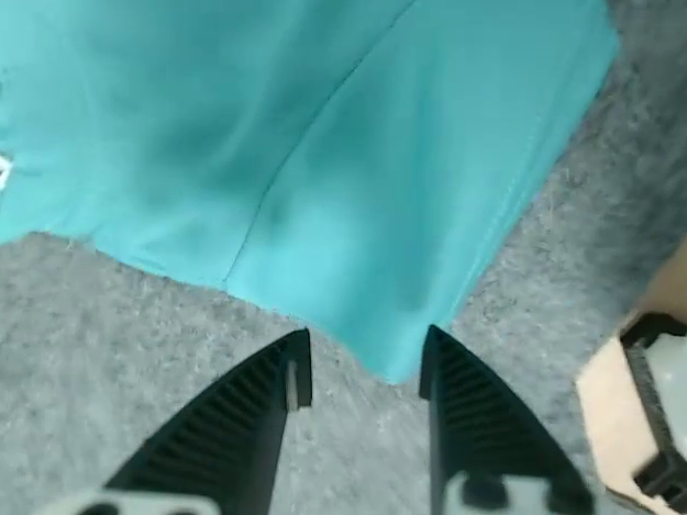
**Question:** Guess how far the point at x=275, y=396 is from the lens. (in mm) Tell me briefly.
**Answer:** 111 mm, roughly.

**Question:** Would the point at x=622, y=175 be farther from the viewpoint than the point at x=289, y=378?
**Answer:** yes

**Question:** How far away from the viewer does the point at x=268, y=405 sit? (in mm) Tell me briefly.
**Answer:** Roughly 105 mm.

**Question:** how far the point at x=622, y=175 from the point at x=275, y=396
(in mm) Tell me briefly.
**Answer:** Roughly 130 mm in a straight line.

**Question:** I want to know how far the point at x=206, y=401 is from the camera. (in mm) Tell me briefly.
**Answer:** Roughly 102 mm from the viewpoint.

**Question:** depth of the point at x=211, y=454
(in mm) Tell me briefly.
**Answer:** Looks like 89 mm.

**Question:** Between the point at x=268, y=405 and the point at x=211, y=454, how far is it? (in mm) Tell me briefly.
**Answer:** That's roughly 18 mm.

**Question:** How far is the point at x=205, y=420 from me, looking through this camera? (in mm) Tell me briefly.
**Answer:** Somewhere near 97 mm.

